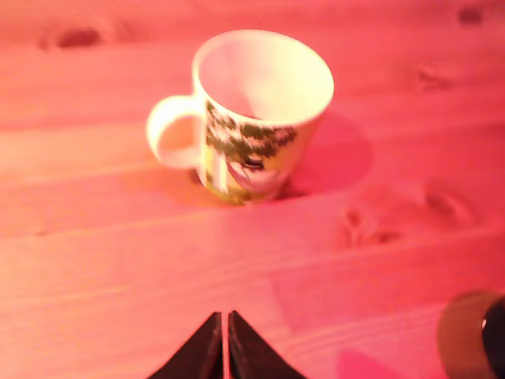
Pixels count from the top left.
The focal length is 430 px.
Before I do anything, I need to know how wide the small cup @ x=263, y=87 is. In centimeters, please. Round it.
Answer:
7 centimeters
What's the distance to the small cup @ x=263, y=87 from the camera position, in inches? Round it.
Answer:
12 inches
